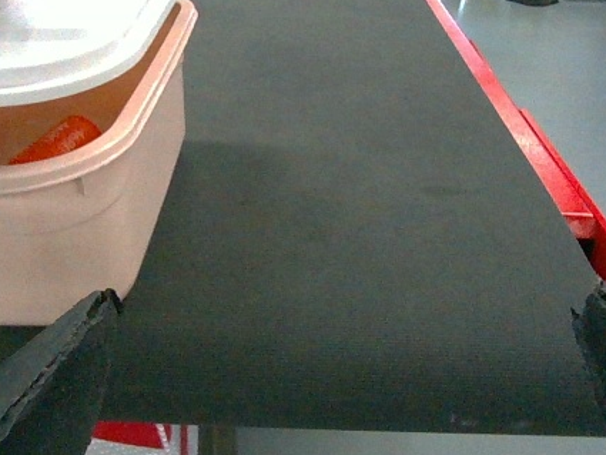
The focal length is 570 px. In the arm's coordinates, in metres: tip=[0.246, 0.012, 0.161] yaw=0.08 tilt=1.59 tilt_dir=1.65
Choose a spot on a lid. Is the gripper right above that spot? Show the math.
Lid: pixel (69, 9)
Where the gripper would land: below the image
Gap right in the image ≈ -0.147 m
Gap up in the image ≈ 0.267 m
Image right, in the arm's axes = (cos(yaw), sin(yaw)) = (cos(0.08), sin(0.08)) = (0.997, 0.080)
Image up, in the arm's axes = (-sin(yaw), cos(yaw)) = (-0.080, 0.997)
Move = gap right × image right + gap up × image up = -0.147 × (0.997, 0.080) + 0.267 × (-0.080, 0.997) = (-0.168, 0.254) m
New position = tip + move = (0.246, 0.012) + (-0.168, 0.254) = (0.078, 0.266) m
Length of the move = √((-0.168)² + 0.254²) = 0.305 m
Lined up (within 0.02 m)? 0.305 ≥ 0.02, so no
